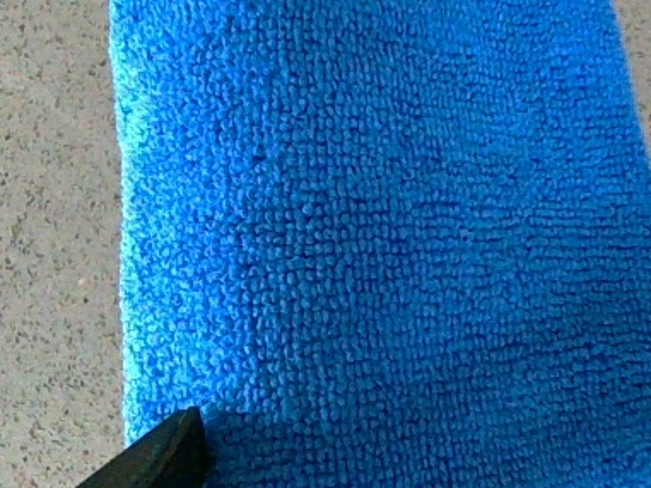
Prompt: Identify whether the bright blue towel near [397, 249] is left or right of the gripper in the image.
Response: left

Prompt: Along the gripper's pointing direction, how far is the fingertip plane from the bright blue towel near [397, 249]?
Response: 2 centimeters

